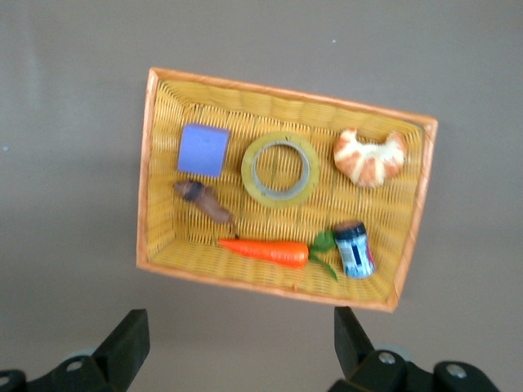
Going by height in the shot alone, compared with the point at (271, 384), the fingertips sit higher.
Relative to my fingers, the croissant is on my right.
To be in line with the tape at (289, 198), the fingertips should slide 5.1 centimetres to the right.
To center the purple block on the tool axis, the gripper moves 6.5 centimetres to the left and 10.1 centimetres up.
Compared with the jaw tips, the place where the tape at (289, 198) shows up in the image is higher.
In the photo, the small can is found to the right of the gripper.
